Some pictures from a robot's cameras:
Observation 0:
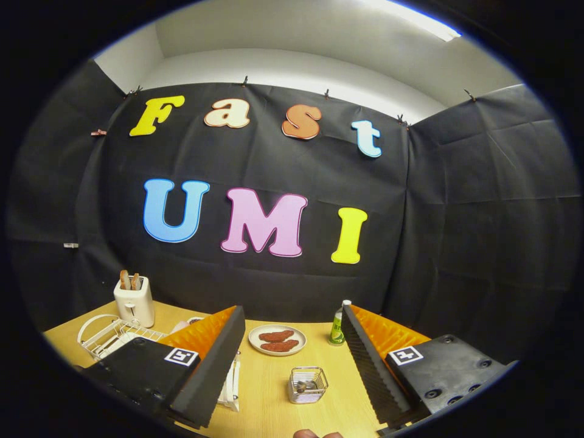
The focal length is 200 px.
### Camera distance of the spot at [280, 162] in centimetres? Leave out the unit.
86.4

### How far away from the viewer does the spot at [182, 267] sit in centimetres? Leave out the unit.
74.0

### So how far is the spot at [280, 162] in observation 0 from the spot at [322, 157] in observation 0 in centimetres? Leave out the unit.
20.8

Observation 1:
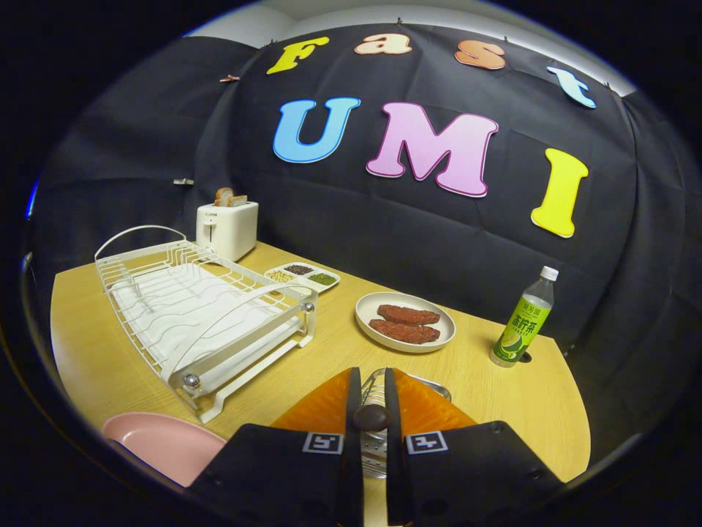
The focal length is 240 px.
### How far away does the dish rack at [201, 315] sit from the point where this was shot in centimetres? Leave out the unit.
35.8

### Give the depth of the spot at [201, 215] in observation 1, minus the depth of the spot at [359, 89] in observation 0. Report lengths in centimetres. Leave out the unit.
-57.8

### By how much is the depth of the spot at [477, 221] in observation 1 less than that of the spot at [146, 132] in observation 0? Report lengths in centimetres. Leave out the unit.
15.9

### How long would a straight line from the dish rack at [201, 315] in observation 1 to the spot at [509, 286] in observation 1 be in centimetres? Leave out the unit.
75.8

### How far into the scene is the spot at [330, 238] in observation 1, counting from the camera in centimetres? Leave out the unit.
74.0

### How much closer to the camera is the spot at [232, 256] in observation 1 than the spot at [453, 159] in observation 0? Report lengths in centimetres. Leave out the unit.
15.8

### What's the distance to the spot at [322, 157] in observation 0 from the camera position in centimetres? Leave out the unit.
90.9

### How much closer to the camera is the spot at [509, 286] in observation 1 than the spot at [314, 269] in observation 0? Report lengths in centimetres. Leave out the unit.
28.3

